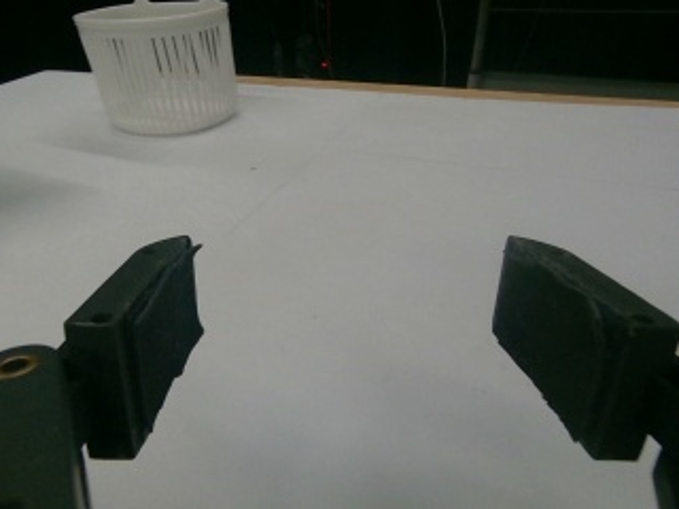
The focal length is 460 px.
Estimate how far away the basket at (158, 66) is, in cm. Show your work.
Actual size ≈ 11.6 cm
Edges: (95, 74), (232, 59)
Size in pixels = √((232 − 95)² + (74 − 59)²) = 138 px
Depth = focal length × actual size / size in pixels = 460 × 11.6 / 138 = 38.7 cm
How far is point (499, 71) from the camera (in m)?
1.53
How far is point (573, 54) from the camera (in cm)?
142.6
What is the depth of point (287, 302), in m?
0.21
